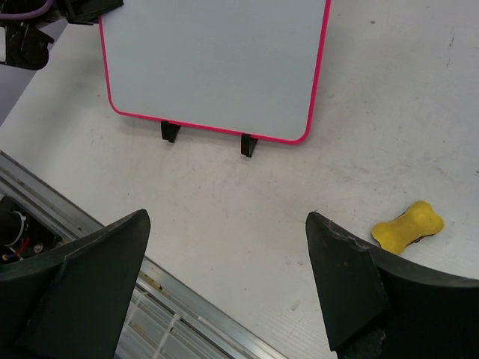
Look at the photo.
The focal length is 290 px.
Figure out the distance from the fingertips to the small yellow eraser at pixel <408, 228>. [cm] 27.3 cm
